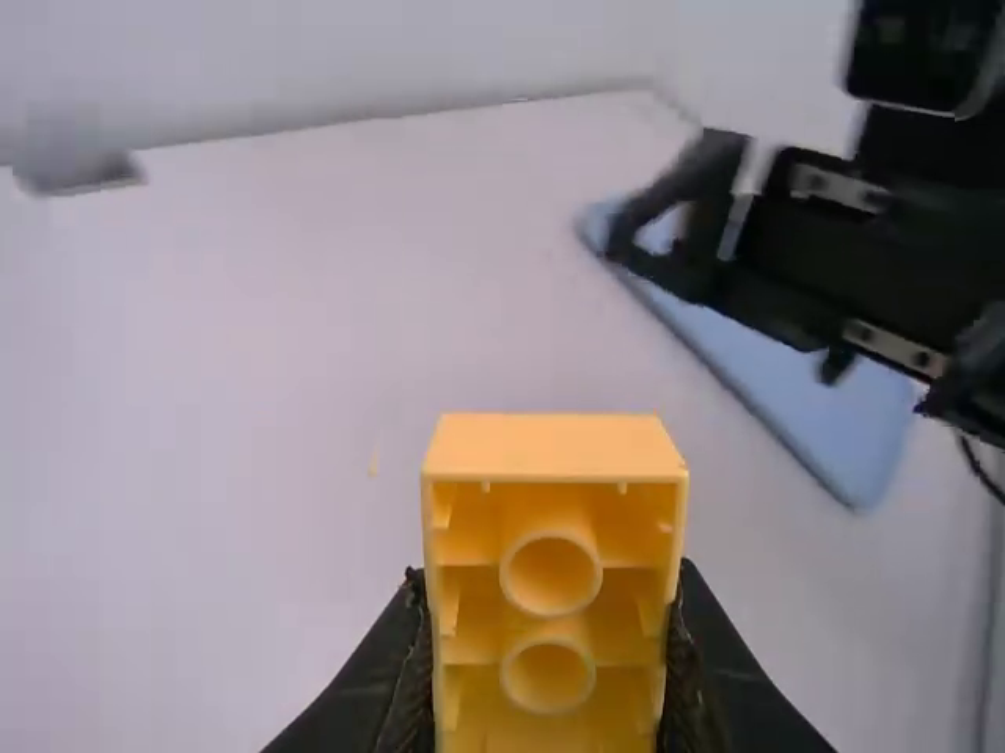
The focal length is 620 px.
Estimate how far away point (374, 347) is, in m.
0.398
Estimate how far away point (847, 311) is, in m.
0.218
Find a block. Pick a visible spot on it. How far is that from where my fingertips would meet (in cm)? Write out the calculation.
Where the fingertips would meet: at (519, 604), depth: about 9.5 cm
Block: at (550, 581), depth: about 8.2 cm
Forward = object depth - fingertip depth = 8.2 - 9.5 = -1.3 cm
Right of the fingertips: about 0.4 cm
Down from the fingertips: about -0.8 cm
Straight-line distance = sqrt(forward^2 + right^2 + down^2) = sqrt((-1.3)^2 + 0.4^2 + (-0.8)^2) = 1.6 cm
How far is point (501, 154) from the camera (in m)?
0.617
